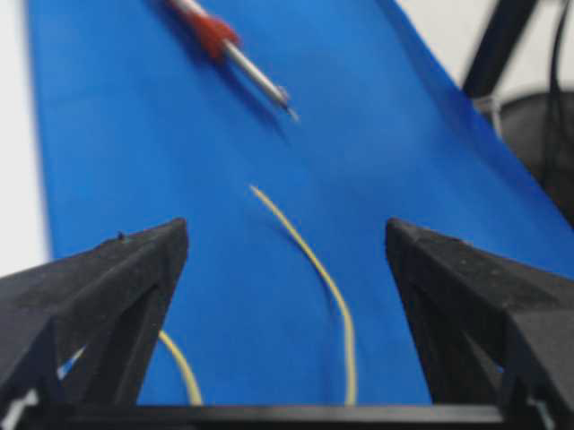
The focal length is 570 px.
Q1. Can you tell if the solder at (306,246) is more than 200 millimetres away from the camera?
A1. yes

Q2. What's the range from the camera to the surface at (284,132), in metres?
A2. 0.394 metres

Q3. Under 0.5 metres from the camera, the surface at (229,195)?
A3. yes

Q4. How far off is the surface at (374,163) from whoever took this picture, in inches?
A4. 14.8 inches

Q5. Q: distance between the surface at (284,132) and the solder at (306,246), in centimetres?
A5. 9.9 centimetres

